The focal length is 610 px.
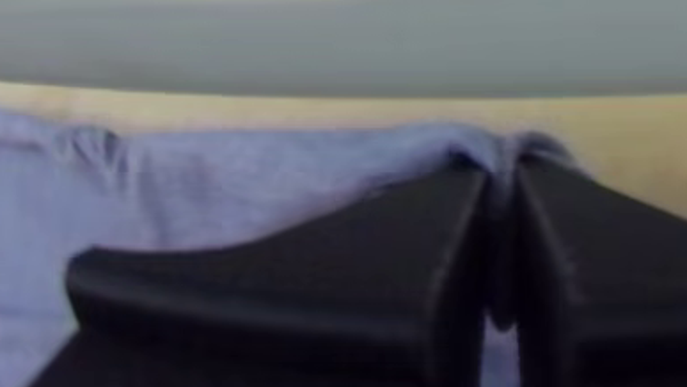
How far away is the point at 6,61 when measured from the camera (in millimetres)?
583

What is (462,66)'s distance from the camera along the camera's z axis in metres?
0.386

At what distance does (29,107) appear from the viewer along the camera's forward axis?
0.300 metres

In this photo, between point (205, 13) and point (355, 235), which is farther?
point (205, 13)

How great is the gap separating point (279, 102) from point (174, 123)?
51 mm

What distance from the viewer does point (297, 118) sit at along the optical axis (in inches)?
9.10

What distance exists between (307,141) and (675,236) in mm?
166

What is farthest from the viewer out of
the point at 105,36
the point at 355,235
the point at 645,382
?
the point at 105,36

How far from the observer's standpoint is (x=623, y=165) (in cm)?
17.9

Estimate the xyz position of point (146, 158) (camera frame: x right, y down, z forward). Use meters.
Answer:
(-0.079, -0.009, 0.237)

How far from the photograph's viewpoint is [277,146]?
21.7cm

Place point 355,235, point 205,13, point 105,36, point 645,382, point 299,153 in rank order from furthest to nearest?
point 105,36, point 205,13, point 299,153, point 355,235, point 645,382

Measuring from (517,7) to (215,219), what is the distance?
21.5 cm

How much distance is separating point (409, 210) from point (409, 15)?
0.304m

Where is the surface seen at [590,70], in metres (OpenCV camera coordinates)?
(0.155, -0.075, 0.357)

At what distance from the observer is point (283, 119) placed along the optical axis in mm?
233

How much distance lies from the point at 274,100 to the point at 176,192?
0.178ft

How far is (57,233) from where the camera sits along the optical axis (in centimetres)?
24.4

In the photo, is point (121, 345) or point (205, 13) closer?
point (121, 345)

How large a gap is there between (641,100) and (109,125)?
0.740 ft

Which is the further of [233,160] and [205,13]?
[205,13]

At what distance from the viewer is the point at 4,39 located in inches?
21.41

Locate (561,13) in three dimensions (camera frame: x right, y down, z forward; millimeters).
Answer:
(124, -101, 320)
